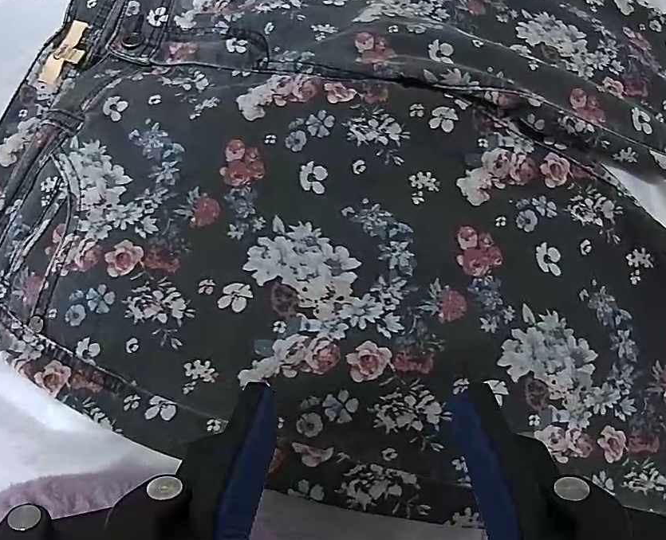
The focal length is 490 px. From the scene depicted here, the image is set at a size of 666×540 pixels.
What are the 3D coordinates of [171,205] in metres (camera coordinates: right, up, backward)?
(-0.092, 0.036, -0.270)

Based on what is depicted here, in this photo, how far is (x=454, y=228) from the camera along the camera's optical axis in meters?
0.262

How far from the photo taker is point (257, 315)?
0.251 meters

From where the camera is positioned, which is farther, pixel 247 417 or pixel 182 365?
pixel 182 365

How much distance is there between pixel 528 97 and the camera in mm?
258

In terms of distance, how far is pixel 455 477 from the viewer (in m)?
0.219

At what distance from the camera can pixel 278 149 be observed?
27.8 centimetres

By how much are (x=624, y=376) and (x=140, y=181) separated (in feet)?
0.991

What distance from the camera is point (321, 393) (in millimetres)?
235

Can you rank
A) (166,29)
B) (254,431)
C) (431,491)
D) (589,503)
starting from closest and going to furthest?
(589,503)
(254,431)
(431,491)
(166,29)

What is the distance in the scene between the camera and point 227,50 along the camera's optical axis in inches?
12.12

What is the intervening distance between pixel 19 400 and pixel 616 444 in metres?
0.341

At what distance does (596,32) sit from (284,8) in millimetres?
239

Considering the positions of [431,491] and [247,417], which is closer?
[247,417]

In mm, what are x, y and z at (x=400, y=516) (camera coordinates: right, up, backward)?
(30, -113, -203)

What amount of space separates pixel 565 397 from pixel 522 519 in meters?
0.193

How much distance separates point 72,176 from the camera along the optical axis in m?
0.274

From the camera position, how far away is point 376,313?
0.823 ft

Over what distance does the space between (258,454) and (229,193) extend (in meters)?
0.198

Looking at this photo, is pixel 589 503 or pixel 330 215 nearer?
pixel 589 503

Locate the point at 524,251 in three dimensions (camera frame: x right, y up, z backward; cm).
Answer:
(10.5, 1.0, -25.7)

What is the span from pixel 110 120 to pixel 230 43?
97 millimetres

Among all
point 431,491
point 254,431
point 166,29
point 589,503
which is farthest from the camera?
point 166,29
